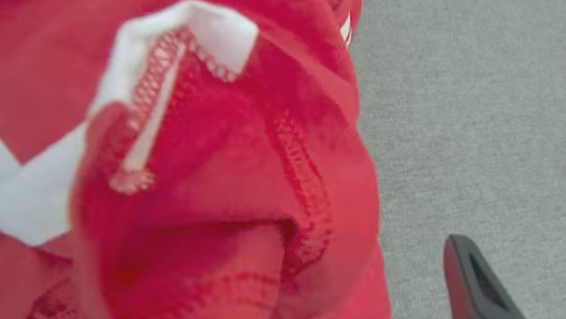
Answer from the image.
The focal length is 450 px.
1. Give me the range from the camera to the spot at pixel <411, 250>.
199 mm
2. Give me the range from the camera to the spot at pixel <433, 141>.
224 mm
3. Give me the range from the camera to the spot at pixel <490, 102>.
240 mm
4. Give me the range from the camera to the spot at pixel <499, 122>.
235 mm
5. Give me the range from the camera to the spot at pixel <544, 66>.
257 mm
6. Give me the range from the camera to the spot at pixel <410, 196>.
210 mm
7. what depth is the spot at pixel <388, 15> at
254 mm
